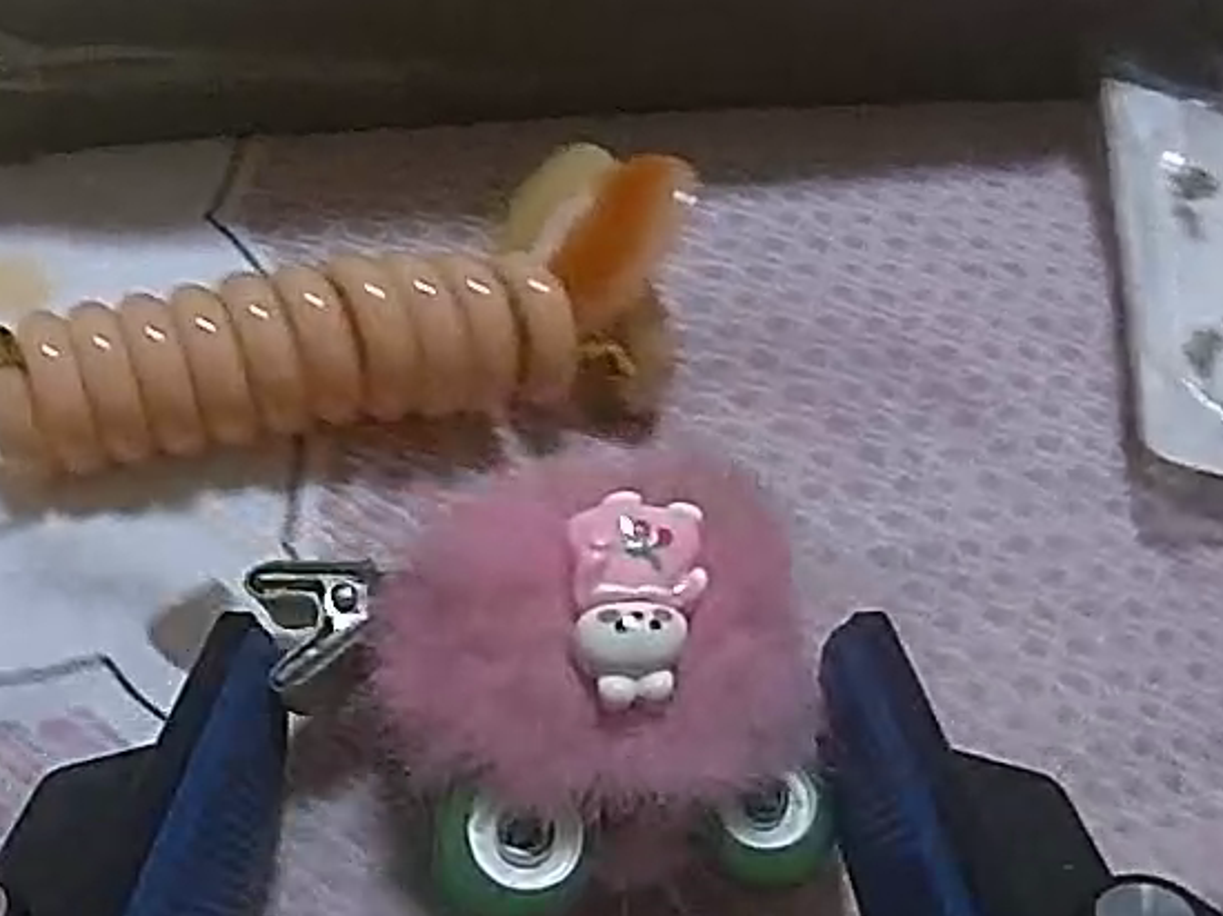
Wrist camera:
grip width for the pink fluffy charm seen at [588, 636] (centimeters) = 4
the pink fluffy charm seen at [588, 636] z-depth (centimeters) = 10
